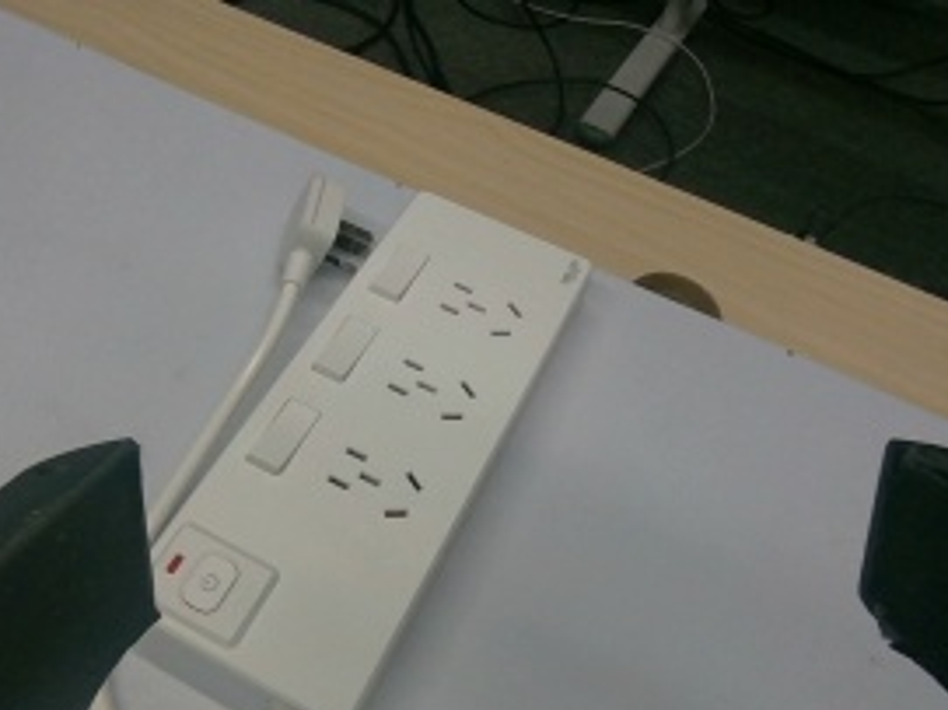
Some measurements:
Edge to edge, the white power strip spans 85 millimetres.
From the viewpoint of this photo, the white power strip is 258 millimetres away.
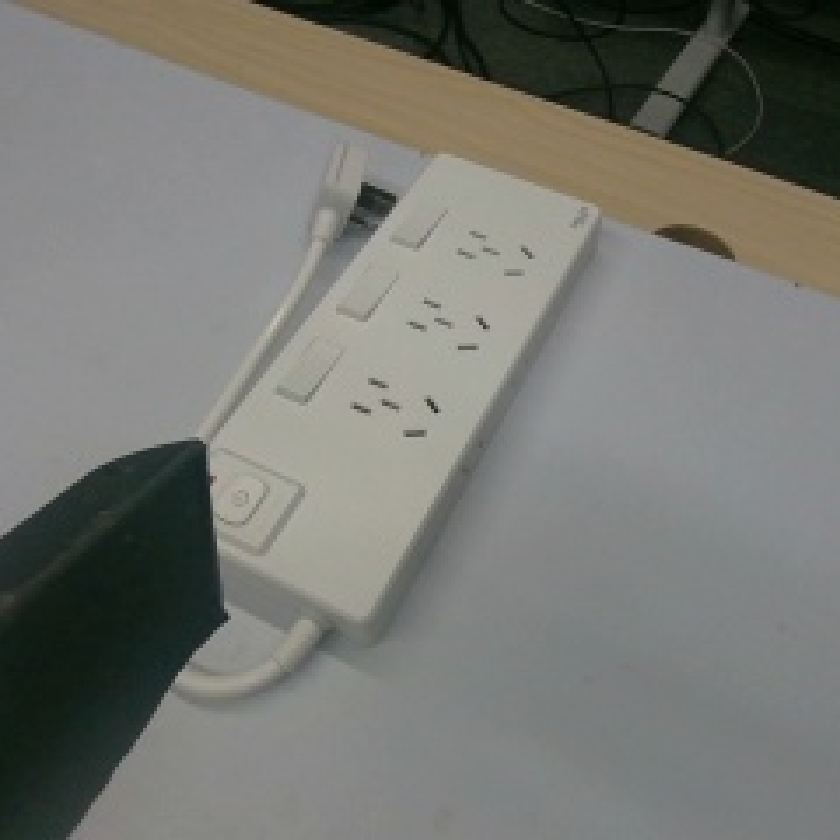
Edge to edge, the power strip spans 87 millimetres.
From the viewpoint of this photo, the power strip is 278 millimetres away.
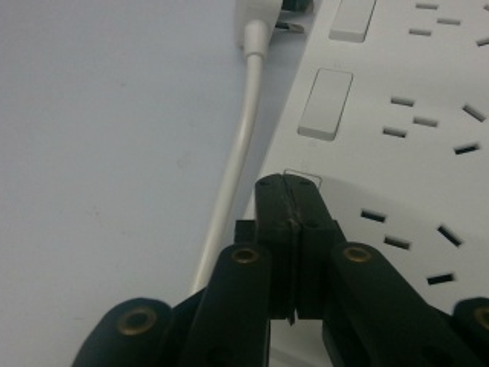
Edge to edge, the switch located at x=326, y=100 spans 13 millimetres.
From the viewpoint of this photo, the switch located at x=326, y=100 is 127 millimetres away.
